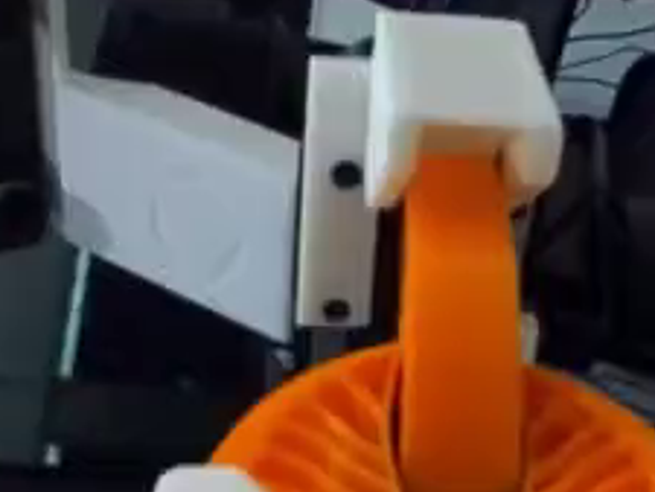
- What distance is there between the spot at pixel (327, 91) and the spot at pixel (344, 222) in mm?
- 34 millimetres
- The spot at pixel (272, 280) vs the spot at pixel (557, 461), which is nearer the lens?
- the spot at pixel (557, 461)
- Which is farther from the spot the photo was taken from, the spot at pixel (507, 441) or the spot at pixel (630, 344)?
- the spot at pixel (630, 344)
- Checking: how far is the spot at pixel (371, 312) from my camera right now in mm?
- 279 millimetres
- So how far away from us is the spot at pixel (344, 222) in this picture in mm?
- 267 millimetres
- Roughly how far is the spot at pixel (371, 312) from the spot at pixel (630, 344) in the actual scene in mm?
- 169 millimetres
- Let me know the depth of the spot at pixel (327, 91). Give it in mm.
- 252 millimetres
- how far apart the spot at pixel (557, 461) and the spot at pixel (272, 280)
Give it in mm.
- 163 millimetres
